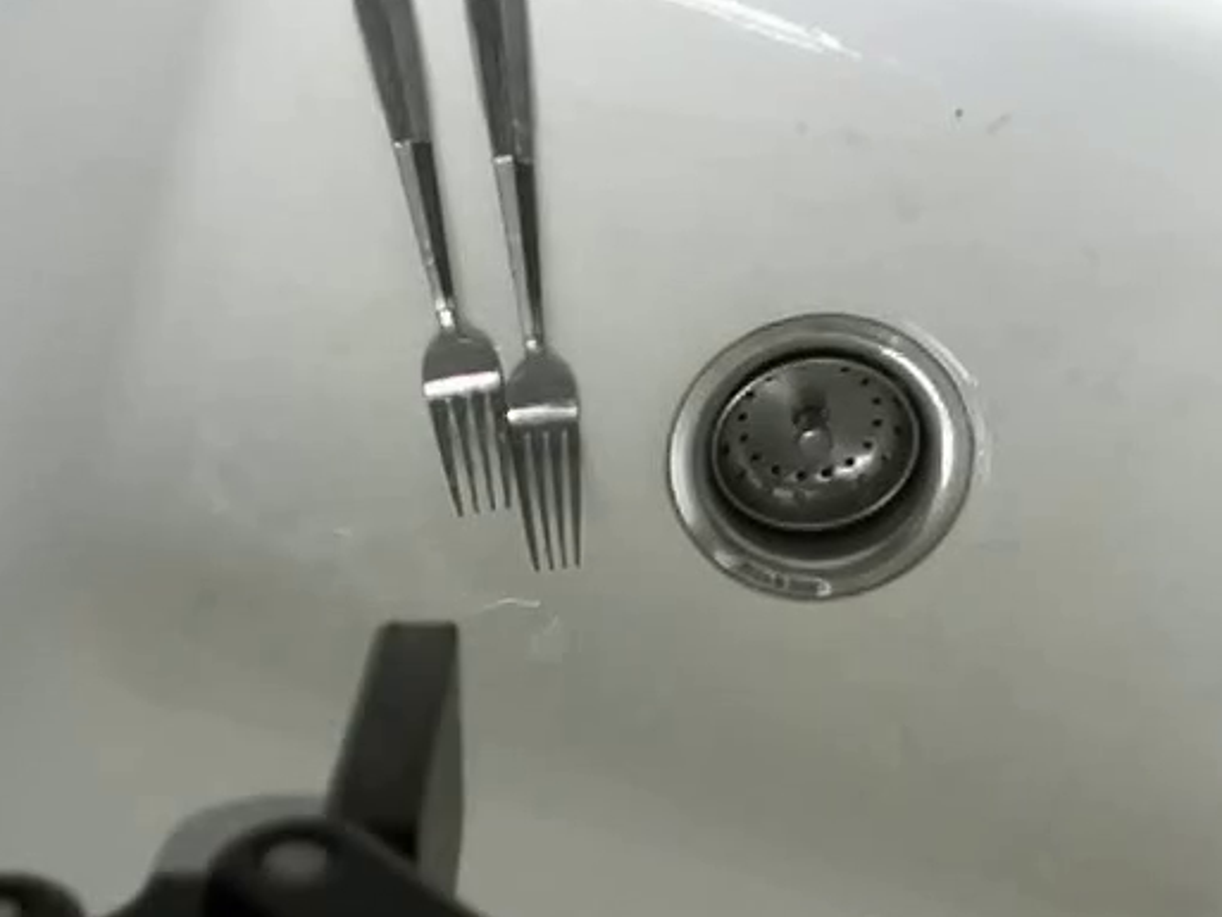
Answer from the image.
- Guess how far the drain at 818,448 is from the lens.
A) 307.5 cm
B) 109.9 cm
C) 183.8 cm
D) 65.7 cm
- D) 65.7 cm
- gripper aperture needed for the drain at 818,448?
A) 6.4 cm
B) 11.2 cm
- B) 11.2 cm
